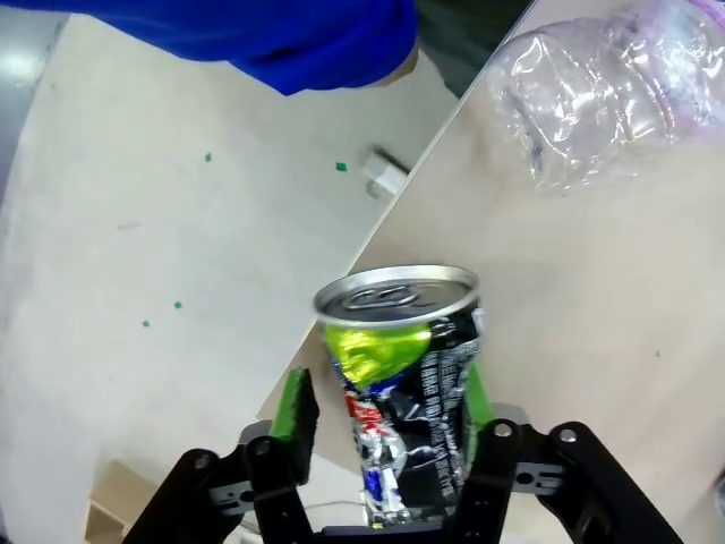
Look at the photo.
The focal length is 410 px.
Quick one: depth of the dark can at pixel 399,421?
(1) 5.4 cm (2) 25.9 cm (3) 11.9 cm
(3) 11.9 cm
Quick one: depth of the spot at pixel 42,262?
(1) 110.1 cm (2) 67.9 cm
(1) 110.1 cm
Quick one: depth of the spot at pixel 198,290?
(1) 231.3 cm (2) 53.7 cm (3) 480.1 cm (4) 111.4 cm
(4) 111.4 cm
Quick one: depth of the spot at pixel 557,319?
(1) 15.8 cm (2) 8.4 cm
(1) 15.8 cm
